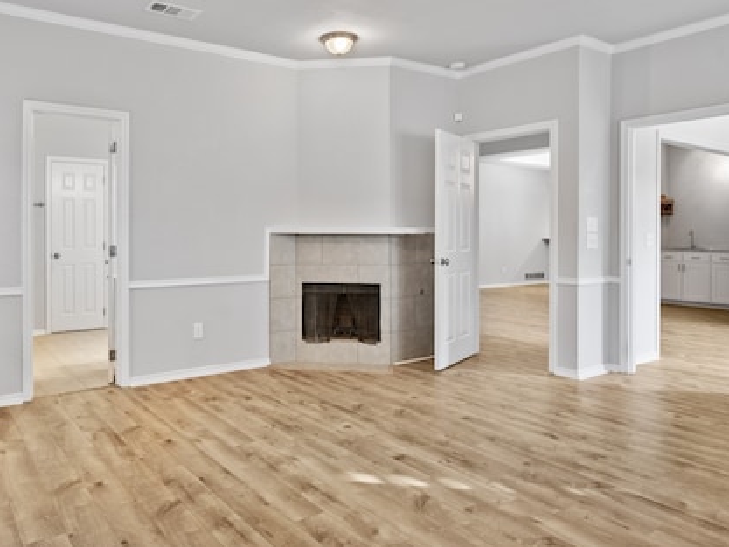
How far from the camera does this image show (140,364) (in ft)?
15.0

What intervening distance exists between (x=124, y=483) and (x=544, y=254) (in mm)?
11919

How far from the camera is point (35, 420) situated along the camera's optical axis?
12.0 ft

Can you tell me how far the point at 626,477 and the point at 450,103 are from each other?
390 cm

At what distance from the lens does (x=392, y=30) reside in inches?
184

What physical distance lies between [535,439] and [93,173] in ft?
19.5

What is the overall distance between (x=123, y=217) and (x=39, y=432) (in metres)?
1.71

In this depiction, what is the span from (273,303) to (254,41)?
2.27 metres

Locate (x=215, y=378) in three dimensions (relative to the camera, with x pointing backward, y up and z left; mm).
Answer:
(-4854, -865, 1239)

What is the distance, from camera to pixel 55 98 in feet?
13.2

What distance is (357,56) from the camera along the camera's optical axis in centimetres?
531

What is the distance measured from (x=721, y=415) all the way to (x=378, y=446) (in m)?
2.41

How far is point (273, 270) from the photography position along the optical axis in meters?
5.35

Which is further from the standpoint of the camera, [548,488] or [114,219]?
[114,219]

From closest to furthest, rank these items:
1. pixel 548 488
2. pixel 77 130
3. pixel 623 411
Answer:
pixel 548 488 → pixel 623 411 → pixel 77 130

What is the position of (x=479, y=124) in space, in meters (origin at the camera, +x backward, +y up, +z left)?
(-5.83, 1.43, -1.08)

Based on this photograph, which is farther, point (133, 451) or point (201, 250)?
point (201, 250)

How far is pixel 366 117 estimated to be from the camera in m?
5.38

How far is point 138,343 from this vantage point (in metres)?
4.55

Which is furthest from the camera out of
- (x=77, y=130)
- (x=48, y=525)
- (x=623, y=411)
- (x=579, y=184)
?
(x=77, y=130)

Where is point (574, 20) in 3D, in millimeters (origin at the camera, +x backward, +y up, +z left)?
(-4614, 1908, -1550)

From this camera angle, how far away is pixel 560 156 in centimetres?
523

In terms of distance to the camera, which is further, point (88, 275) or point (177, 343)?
point (88, 275)
